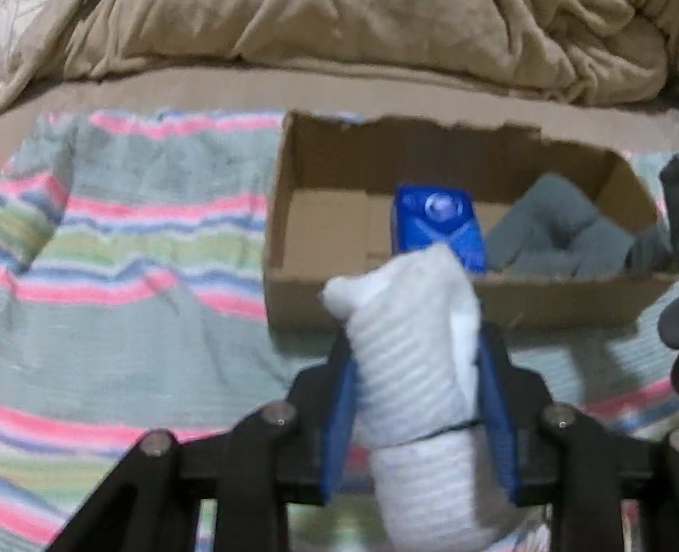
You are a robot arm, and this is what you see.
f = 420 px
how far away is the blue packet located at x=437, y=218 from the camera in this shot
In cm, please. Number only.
26.8

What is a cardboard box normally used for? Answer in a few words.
Storing or carrying things

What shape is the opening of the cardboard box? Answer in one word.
Rectangular

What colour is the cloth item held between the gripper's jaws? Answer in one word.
White

